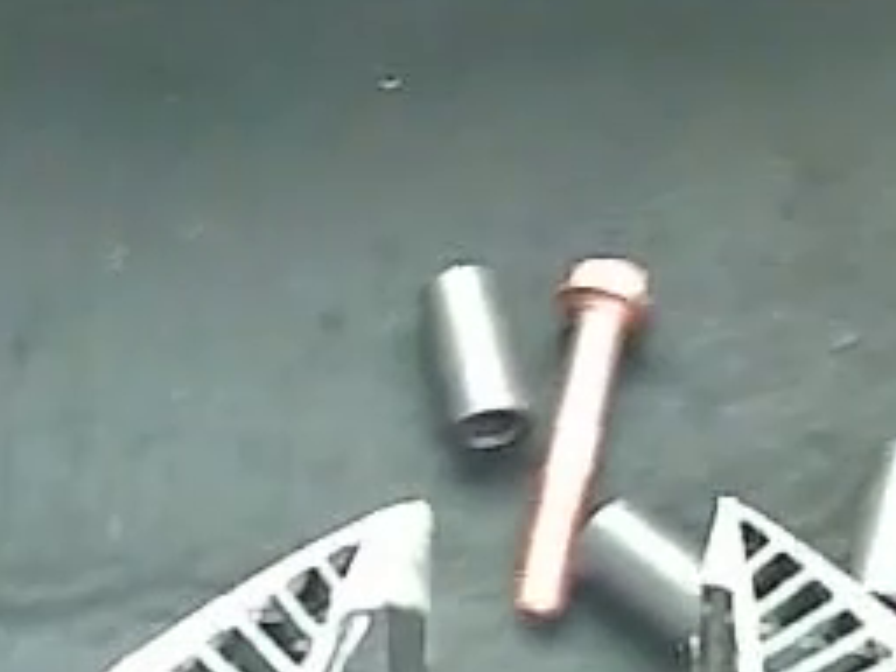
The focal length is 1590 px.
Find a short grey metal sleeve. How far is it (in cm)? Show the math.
Location: (467, 334)
Opposite edges: (444, 271), (497, 445)
Size in pixels = √((497 - 444)² + (445 - 271)²) = 182 px
Physical size ≈ 3.5 cm
Depth = focal length × physical size / size in pixels = 1590 × 3.5 / 182 = 30.6 cm
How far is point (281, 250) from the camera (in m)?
0.33
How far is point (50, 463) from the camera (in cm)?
30.2
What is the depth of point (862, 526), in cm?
29.5
